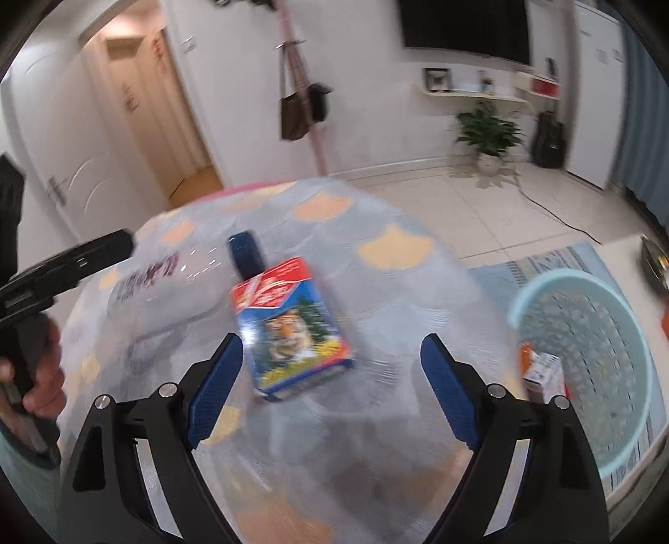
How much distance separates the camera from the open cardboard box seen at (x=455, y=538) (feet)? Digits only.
not in frame
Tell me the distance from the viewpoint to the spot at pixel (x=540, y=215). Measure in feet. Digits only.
3.9
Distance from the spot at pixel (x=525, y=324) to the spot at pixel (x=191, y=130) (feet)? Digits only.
11.1
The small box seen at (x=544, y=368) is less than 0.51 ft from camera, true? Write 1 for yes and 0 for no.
0
